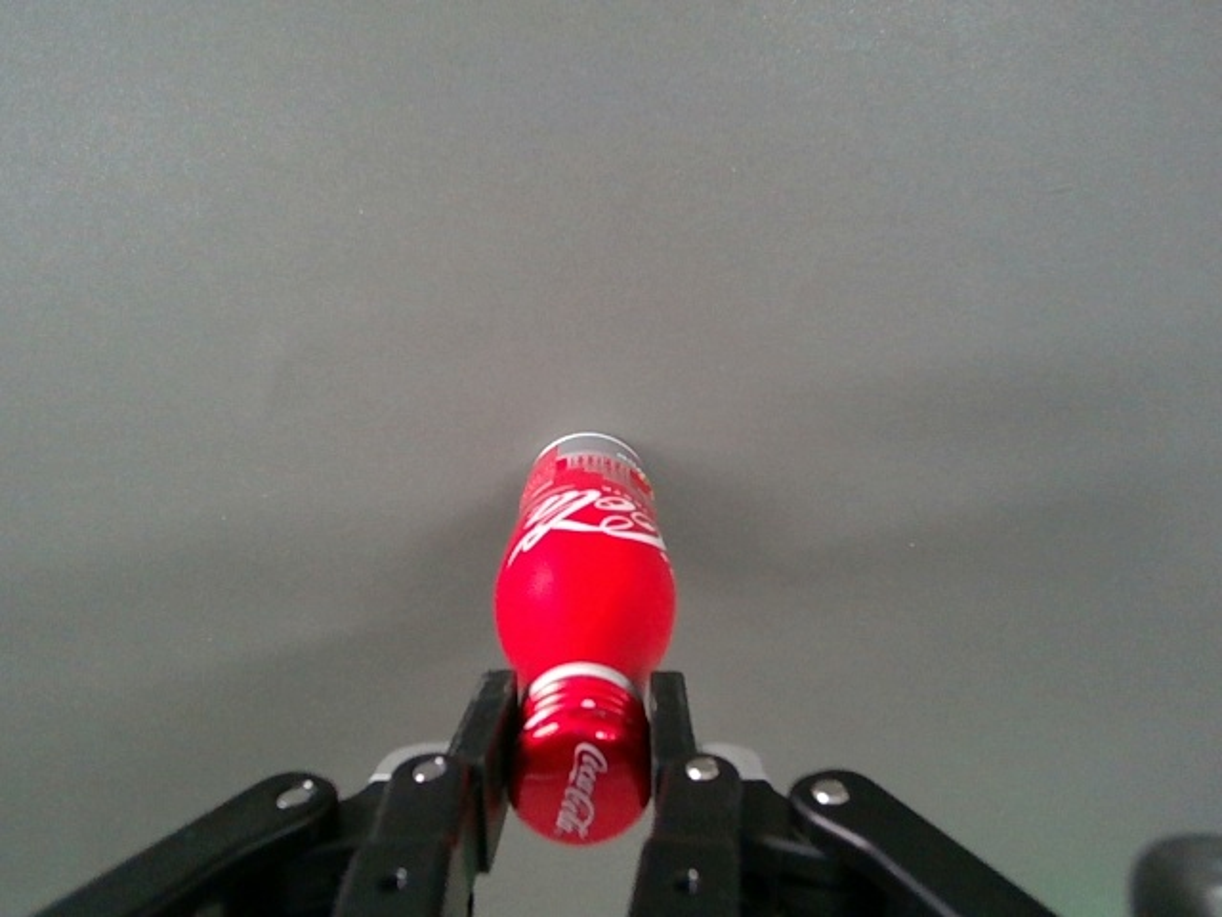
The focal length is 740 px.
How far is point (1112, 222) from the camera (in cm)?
29.9
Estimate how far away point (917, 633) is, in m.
0.346
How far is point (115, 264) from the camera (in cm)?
28.3
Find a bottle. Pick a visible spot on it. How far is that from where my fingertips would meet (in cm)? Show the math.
Where the fingertips would meet: pixel (573, 712), depth: about 15.5 cm
Bottle: pixel (587, 581), depth: about 17.8 cm
Ahead = object depth - fingertip depth = 17.8 - 15.5 = 2.3 cm
Right of the fingertips: about 0.2 cm
Down from the fingertips: about -2.4 cm
Straight-line distance = sqrt(ahead^2 + right^2 + down^2) = sqrt(2.3^2 + 0.2^2 + (-2.4)^2) = 3.3 cm
